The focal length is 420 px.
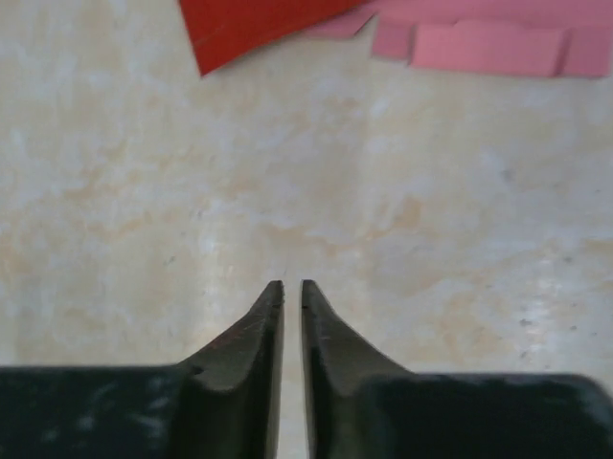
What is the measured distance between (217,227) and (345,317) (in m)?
0.104

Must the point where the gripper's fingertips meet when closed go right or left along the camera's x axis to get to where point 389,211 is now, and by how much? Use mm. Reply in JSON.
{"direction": "right", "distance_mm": 54}

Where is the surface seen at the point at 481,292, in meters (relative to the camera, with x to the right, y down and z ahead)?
(0.100, 0.036, 0.235)

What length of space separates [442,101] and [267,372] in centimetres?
19.4

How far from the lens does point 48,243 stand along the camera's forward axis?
322 millimetres

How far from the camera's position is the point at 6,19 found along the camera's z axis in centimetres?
33.0

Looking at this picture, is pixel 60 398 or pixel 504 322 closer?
pixel 60 398

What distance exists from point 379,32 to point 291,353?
0.205 metres

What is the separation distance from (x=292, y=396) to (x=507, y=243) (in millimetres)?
162

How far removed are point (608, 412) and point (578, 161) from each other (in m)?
0.231

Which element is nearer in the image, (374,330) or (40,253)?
(374,330)

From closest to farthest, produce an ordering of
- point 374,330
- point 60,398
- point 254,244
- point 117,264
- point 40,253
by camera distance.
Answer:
point 60,398 < point 374,330 < point 254,244 < point 117,264 < point 40,253

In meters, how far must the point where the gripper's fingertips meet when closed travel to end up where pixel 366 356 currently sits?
0.068

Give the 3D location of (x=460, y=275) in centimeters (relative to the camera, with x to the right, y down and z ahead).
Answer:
(8.9, 2.7, 23.8)

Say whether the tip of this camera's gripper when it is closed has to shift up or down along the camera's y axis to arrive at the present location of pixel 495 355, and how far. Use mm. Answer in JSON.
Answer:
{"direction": "down", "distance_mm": 50}

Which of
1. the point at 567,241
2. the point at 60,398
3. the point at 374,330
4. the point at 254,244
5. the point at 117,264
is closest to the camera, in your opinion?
the point at 60,398

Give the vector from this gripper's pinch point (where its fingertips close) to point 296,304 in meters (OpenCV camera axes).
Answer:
(-0.002, 0.027, 0.118)

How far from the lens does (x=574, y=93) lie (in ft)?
0.724

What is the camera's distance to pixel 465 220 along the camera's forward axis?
9.33 inches

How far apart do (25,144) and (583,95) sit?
0.387 meters

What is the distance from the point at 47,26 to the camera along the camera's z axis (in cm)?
31.8

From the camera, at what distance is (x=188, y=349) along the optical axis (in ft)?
0.950

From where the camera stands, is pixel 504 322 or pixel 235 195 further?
pixel 235 195

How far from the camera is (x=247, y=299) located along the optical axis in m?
0.276

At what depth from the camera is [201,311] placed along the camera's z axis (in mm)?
286

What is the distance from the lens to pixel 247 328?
98 millimetres

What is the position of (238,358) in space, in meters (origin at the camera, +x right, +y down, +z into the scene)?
(-0.013, 0.025, 0.081)
